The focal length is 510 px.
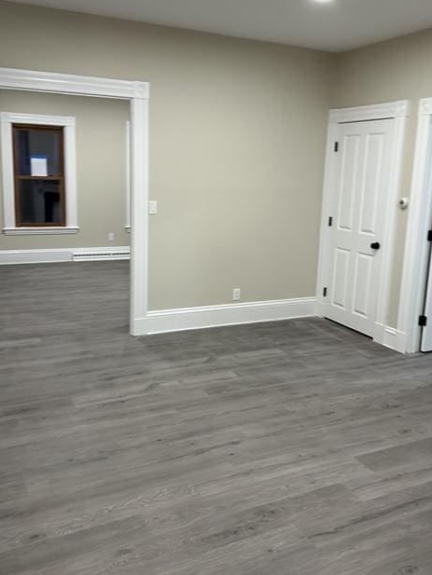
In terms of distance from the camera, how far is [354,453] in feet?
9.66

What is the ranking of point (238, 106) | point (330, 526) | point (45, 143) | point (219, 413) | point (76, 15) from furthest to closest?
point (45, 143) → point (238, 106) → point (76, 15) → point (219, 413) → point (330, 526)

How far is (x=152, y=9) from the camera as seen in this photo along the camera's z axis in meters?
3.91

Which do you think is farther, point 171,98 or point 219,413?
point 171,98

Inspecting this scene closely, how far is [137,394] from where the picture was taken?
11.9 ft

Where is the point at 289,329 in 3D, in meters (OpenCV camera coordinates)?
(0.76, 0.43, 5.25)

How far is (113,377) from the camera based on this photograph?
3.88 metres

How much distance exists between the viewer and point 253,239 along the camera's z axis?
205 inches

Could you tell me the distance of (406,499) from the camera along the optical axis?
254cm

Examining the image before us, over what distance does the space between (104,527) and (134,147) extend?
321 cm

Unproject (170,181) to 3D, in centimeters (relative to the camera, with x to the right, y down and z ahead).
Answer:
(-43, -99, 469)

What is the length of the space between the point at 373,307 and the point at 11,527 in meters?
3.74

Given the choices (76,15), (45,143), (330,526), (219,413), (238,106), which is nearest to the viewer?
(330,526)

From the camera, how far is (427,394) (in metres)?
3.78

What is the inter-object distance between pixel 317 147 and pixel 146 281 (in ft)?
7.55

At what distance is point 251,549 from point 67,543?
77cm

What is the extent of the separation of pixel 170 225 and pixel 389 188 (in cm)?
205

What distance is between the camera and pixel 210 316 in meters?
5.17

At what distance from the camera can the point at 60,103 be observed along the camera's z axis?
7983 mm

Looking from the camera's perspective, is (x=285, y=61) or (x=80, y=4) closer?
(x=80, y=4)

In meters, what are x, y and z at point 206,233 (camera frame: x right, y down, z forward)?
(-0.09, -0.53, 4.96)

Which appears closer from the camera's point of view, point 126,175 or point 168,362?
point 168,362

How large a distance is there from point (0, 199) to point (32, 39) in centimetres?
435
